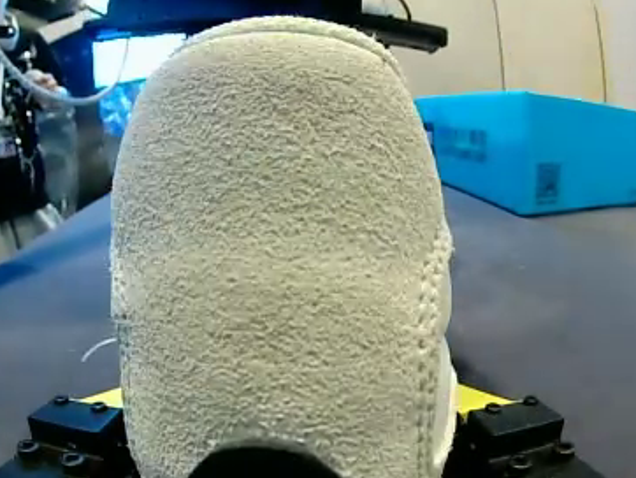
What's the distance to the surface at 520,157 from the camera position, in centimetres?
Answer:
Looking through the camera, the surface at 520,157 is about 36.5 centimetres away.
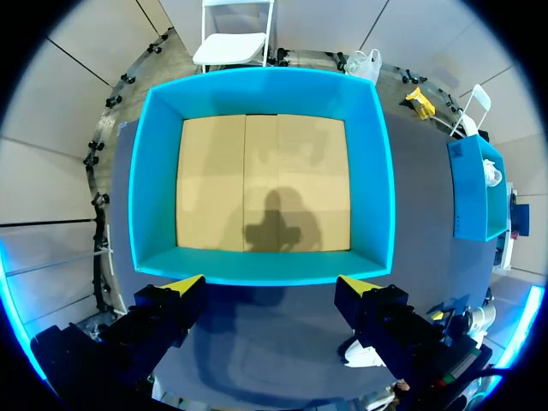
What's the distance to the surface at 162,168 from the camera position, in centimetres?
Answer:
Looking through the camera, the surface at 162,168 is about 28.2 centimetres away.
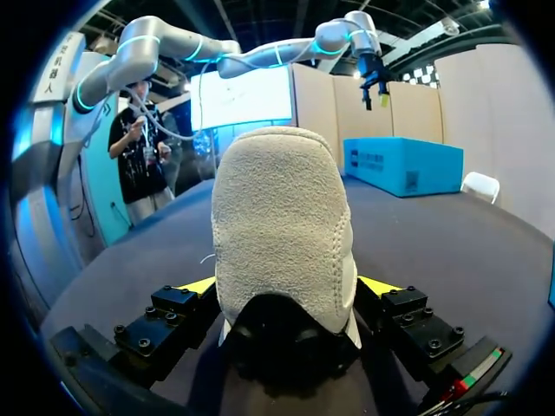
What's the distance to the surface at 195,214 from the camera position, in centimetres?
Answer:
Looking through the camera, the surface at 195,214 is about 36.9 centimetres away.
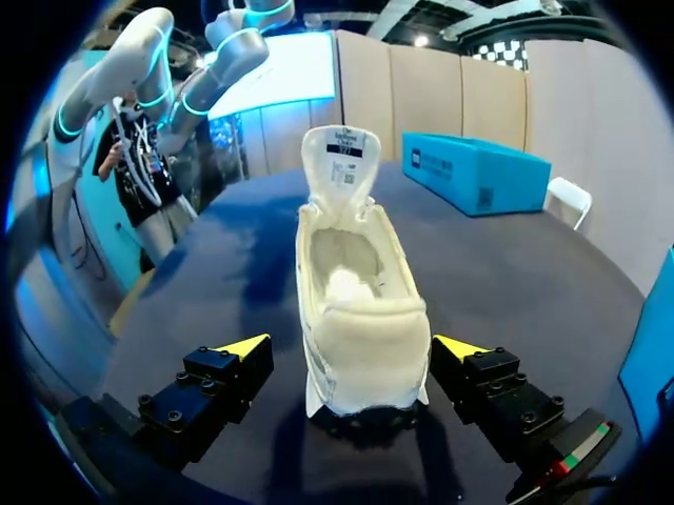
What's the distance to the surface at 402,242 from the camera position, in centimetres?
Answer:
Looking through the camera, the surface at 402,242 is about 33.4 centimetres away.
